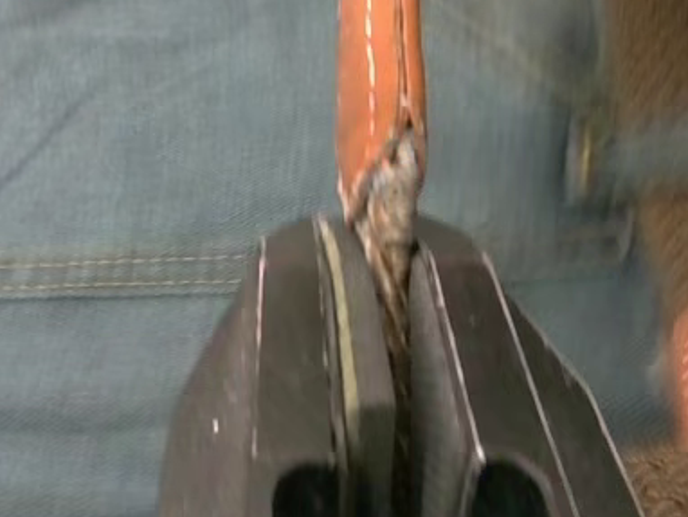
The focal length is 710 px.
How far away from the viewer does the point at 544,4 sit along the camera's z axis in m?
0.187

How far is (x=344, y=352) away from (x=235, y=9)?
17.6 centimetres

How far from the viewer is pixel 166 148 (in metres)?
0.197

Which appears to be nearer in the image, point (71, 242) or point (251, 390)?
point (251, 390)

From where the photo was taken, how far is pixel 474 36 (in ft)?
0.629

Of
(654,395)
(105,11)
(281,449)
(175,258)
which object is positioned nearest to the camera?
(281,449)

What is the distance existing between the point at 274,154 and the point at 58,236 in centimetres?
6.2

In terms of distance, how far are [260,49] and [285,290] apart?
15.2 centimetres

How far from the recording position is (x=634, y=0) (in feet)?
0.559

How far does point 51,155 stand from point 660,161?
0.161 metres

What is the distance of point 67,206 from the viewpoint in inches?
7.59

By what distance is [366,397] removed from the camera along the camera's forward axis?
0.063 m

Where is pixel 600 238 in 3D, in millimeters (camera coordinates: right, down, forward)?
(58, -5, 163)

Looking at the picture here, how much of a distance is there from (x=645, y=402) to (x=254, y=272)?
0.331 feet

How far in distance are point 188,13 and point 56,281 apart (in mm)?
95

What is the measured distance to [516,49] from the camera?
18.6 centimetres

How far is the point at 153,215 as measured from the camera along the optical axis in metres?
0.187

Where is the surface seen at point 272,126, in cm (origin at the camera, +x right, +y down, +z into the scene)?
(-2.0, -3.7, 19.4)

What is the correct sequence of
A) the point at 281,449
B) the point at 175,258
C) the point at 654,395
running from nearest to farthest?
1. the point at 281,449
2. the point at 654,395
3. the point at 175,258

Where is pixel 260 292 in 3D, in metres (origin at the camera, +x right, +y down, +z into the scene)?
(-0.008, 0.003, 0.070)

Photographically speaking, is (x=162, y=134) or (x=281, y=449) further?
(x=162, y=134)

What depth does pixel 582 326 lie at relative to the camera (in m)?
0.157

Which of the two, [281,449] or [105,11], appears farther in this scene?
[105,11]
